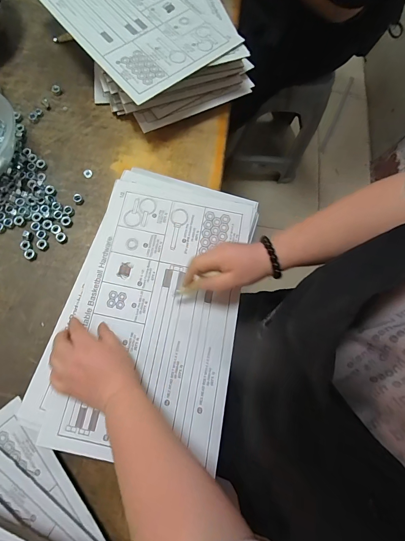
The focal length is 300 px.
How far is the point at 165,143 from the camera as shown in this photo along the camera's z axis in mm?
534

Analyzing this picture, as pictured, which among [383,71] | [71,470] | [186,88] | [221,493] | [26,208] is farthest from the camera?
[383,71]

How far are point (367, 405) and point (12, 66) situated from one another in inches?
29.79

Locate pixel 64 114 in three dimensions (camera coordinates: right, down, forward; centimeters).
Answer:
(-26.7, -30.0, 52.3)

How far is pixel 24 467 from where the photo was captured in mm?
379

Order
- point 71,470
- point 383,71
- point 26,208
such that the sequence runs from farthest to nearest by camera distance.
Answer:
point 383,71, point 26,208, point 71,470

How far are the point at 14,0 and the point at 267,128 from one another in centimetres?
110.0

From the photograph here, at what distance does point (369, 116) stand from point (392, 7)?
93.0cm

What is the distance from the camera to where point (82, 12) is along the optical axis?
464mm

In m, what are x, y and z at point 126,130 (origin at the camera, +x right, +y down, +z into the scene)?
(-0.147, -0.266, 0.528)

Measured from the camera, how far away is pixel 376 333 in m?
0.19

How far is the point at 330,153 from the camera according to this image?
152.0 cm

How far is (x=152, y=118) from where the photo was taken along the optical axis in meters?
0.51

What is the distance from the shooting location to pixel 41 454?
15.36 inches

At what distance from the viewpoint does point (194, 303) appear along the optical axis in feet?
1.43

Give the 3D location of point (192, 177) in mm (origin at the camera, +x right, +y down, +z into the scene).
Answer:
(-23, -170, 528)

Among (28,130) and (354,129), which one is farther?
(354,129)

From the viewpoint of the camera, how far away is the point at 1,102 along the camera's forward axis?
1.379ft

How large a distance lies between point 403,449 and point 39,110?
657mm

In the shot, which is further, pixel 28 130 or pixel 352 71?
pixel 352 71

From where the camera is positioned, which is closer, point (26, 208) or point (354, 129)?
point (26, 208)

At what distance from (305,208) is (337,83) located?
0.78 meters

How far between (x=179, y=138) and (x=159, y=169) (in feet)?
0.25
